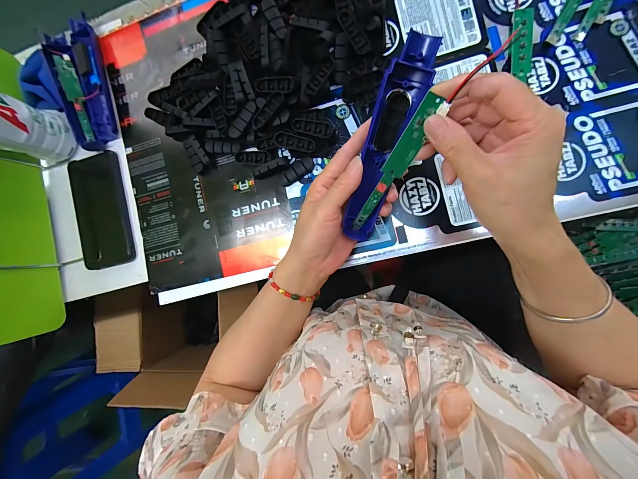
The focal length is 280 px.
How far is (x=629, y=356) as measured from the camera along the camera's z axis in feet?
0.75

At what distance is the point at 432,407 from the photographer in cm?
18.1

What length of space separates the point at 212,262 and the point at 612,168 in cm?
45.6

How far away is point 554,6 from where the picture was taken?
0.976 ft

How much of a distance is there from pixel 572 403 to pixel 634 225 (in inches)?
17.95

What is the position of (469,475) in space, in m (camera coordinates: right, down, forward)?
(0.082, 0.129, 0.152)

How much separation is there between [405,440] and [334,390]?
55 mm

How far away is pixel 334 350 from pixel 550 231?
0.18m

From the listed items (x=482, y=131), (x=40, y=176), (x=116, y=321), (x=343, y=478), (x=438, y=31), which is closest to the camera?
(x=343, y=478)

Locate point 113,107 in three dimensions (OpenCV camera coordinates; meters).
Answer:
(-0.291, -0.186, 0.392)

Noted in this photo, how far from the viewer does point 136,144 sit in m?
0.40

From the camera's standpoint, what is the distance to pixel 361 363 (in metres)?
0.22

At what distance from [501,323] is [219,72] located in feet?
1.63

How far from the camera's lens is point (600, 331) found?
0.23 meters

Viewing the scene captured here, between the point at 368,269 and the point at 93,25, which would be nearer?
the point at 93,25

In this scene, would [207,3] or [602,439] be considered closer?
[602,439]

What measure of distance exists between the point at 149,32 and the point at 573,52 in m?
0.52

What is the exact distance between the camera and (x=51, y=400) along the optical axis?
912 millimetres

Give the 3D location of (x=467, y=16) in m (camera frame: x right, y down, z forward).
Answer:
(0.167, -0.251, 0.311)

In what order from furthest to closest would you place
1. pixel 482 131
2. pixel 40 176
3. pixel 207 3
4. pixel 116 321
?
pixel 116 321 → pixel 40 176 → pixel 207 3 → pixel 482 131

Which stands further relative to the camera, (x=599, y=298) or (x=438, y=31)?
(x=438, y=31)

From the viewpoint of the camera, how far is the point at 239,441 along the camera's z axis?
200 millimetres

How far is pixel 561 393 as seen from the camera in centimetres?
18.4
